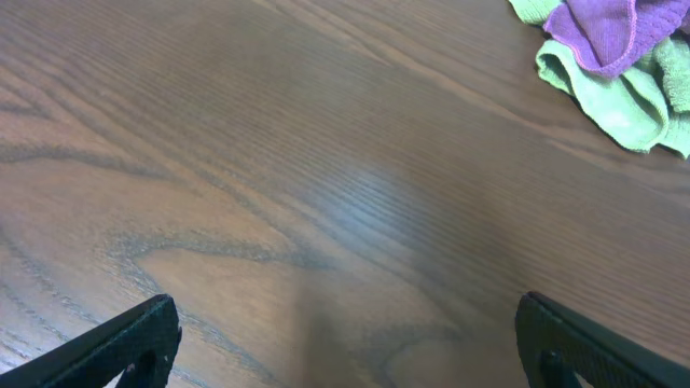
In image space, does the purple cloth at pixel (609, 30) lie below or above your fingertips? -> Above.
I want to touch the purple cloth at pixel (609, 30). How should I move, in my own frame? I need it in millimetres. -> 225 millimetres right, 74 millimetres up and 254 millimetres forward.
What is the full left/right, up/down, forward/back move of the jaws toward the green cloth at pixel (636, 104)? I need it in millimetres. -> 260 millimetres right, 15 millimetres up and 243 millimetres forward.
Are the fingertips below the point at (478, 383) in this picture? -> No.
